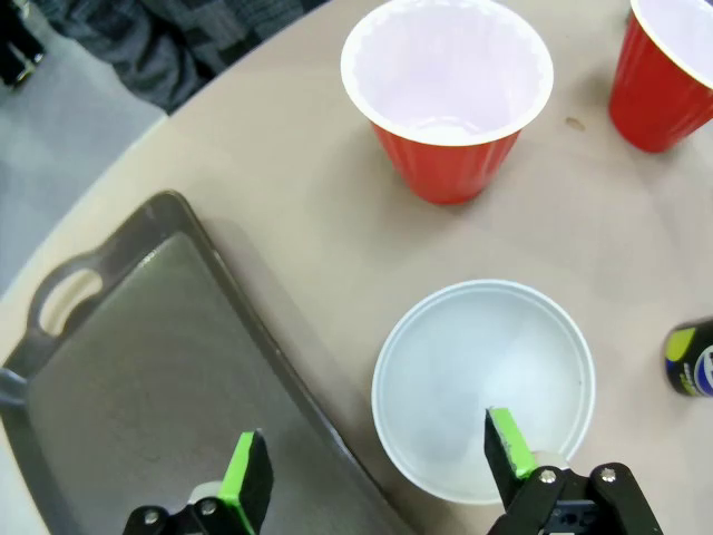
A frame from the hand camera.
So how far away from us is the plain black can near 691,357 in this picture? 0.175 meters.
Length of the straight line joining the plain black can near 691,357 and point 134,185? 0.427 meters.
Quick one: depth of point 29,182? 1.454 meters.
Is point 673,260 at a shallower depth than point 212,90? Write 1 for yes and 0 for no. 1
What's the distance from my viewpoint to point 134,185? 0.305 meters.
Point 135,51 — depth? 0.346 meters.
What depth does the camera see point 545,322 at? 0.195 meters.
